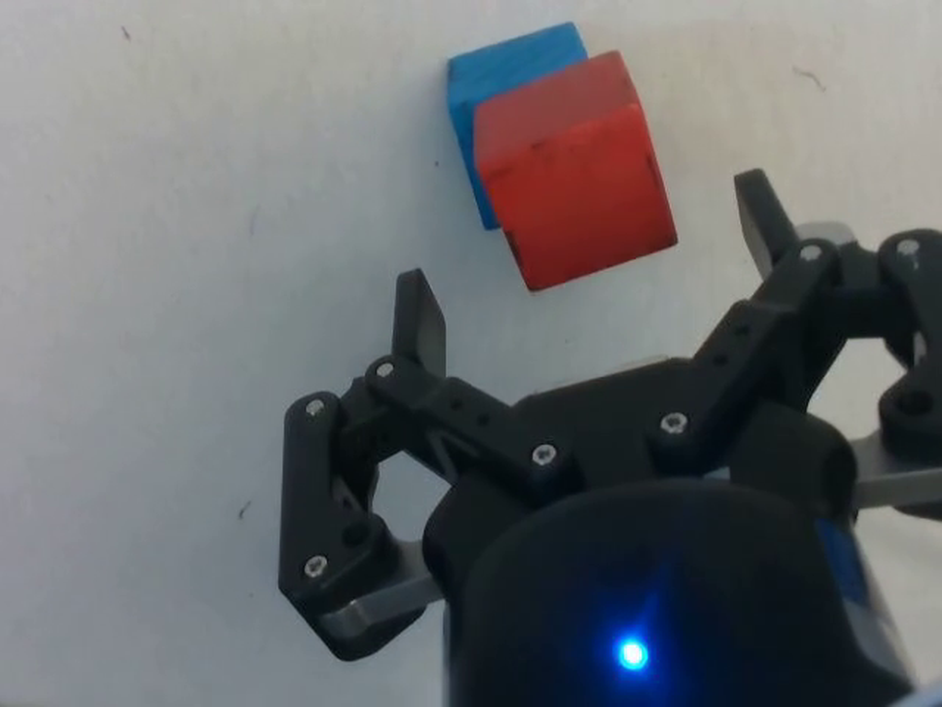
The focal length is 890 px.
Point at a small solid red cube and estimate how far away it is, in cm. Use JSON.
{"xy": [564, 150], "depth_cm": 24.8}
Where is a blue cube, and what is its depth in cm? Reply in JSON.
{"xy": [495, 69], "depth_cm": 31.1}
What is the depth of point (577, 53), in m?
0.300
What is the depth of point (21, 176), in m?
0.367
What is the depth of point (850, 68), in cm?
34.2
